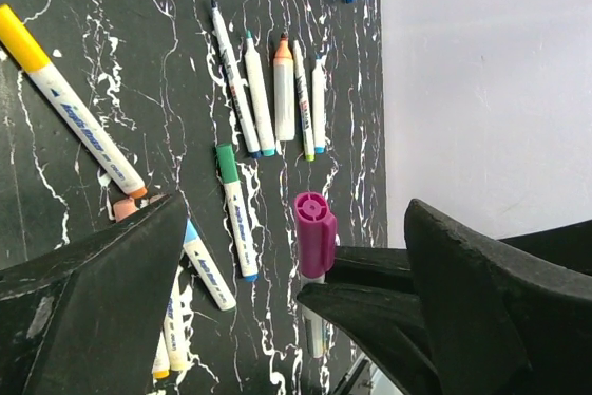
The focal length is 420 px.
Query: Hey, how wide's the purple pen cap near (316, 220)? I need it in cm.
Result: approx. 1.4 cm
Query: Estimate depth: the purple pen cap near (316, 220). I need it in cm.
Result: approx. 13.6 cm
